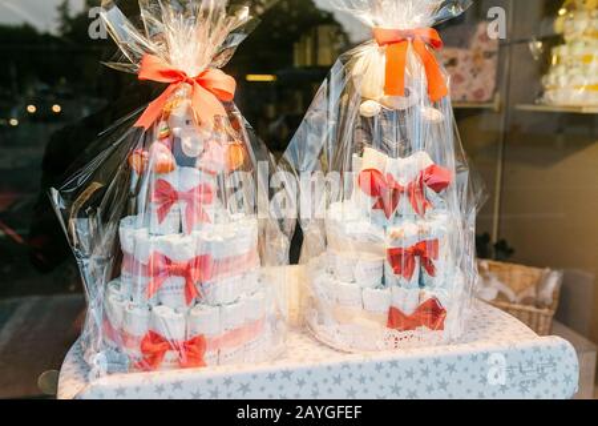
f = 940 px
Compute the norm of the vector from the orange ribbon bow at column 199, row 84 to the spot at column 118, row 324. Give it in meters. Round it. Leave out the unit. 0.3
depth from camera for the rolled diaper at column 257, row 329
Give it in meters. Round it. Leave out the unit. 1.3
For this image, determine the depth of the orange ribbon bow at column 199, row 84. Give it in meters. Round it. Leave out the unit. 1.3
